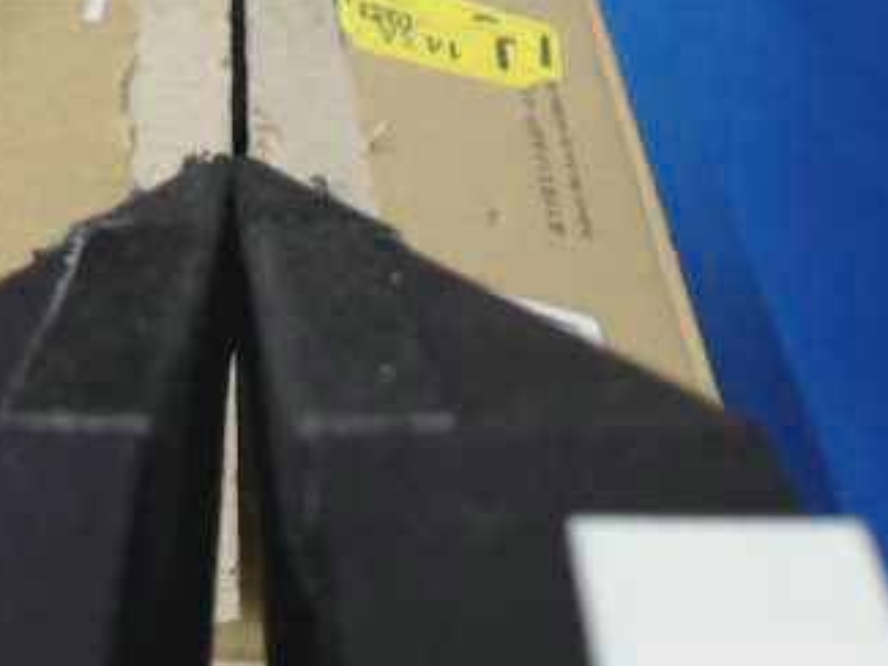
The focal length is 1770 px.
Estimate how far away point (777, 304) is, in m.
0.573
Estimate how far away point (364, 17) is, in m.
0.454
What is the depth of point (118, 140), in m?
0.399
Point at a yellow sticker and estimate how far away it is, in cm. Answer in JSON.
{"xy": [392, 17], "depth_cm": 45.7}
